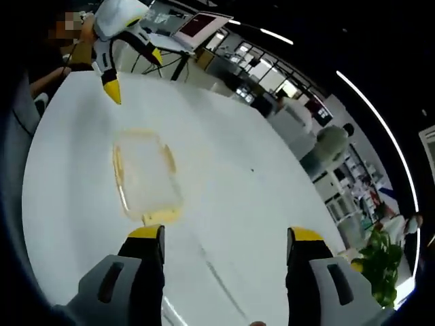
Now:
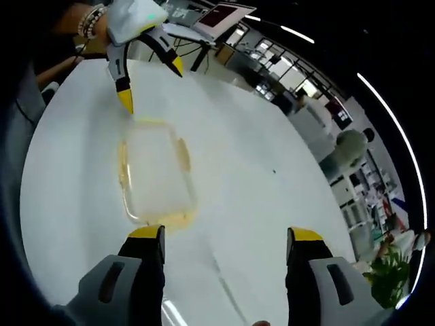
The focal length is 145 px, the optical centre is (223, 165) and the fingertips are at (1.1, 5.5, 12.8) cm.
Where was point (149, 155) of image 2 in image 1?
[139, 160]
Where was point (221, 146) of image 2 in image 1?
[202, 150]
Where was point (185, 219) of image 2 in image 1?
[173, 213]
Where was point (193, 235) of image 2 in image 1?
[182, 227]
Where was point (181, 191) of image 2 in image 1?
[168, 190]
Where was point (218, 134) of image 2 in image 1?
[199, 139]
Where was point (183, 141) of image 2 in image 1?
[167, 147]
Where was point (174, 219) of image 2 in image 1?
[164, 214]
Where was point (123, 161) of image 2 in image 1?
[119, 166]
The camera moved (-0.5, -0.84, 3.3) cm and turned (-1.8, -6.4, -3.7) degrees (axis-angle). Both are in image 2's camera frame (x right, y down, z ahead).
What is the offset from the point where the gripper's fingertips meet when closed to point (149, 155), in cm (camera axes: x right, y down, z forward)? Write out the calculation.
In image 1: (139, 160)
Lens distortion: too large to triangulate
Depth ≈ 21.1 cm
Right of the camera ≈ -11.9 cm
Down from the camera ≈ -1.6 cm
Offset = (right, down, depth) − fingertips = (-11.9, -1.6, 21.1) − (1.1, 5.5, 12.8) = (-13.0, -7.1, 8.3) cm
If I closed now, would that point be between the fingertips? no
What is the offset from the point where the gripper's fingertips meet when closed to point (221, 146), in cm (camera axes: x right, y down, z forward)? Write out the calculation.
In image 1: (202, 150)
Lens distortion: small
Corrected for the turn = (202, 150) rotated by (1.8, 6.4, 3.7) degrees = (219, 145)
Disparity in x = 219 − 221 = -2 px, too small to triangulate
Depth ≈ 32.3 cm
Right of the camera = (x − centre x) × depth ÷ focal length = (221 − 223) × 32.3 ÷ 145 = -0.4 cm
Down from the camera = (y − centre y) × depth ÷ focal length = (146 − 165) × 32.3 ÷ 145 = -4.2 cm
Offset = (right, down, depth) − fingertips = (-0.4, -4.2, 32.3) − (1.1, 5.5, 12.8) = (-1.5, -9.7, 19.5) cm
If I closed now, would that point be between the fingertips? no
